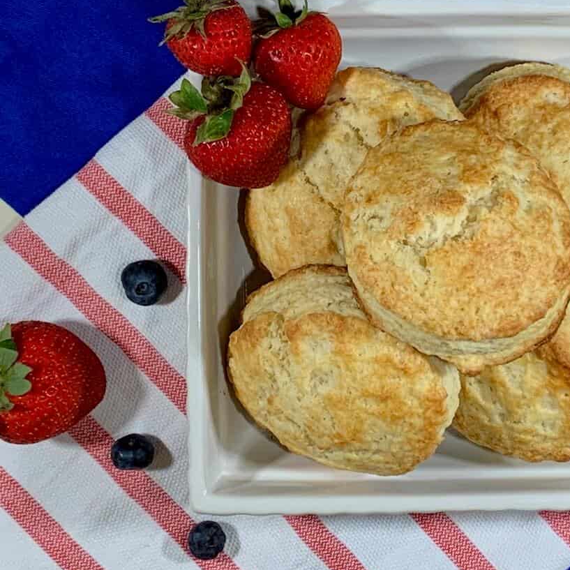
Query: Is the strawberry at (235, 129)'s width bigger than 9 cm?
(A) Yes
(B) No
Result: (B)
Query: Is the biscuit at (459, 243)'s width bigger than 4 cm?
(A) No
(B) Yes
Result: (B)
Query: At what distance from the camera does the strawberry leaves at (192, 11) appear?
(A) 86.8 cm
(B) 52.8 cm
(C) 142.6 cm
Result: (B)
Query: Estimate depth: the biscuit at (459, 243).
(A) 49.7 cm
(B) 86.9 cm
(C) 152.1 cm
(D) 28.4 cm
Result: (A)
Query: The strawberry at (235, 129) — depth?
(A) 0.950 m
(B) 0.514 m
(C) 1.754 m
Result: (B)
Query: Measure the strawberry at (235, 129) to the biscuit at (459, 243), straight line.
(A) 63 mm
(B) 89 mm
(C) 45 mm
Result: (B)
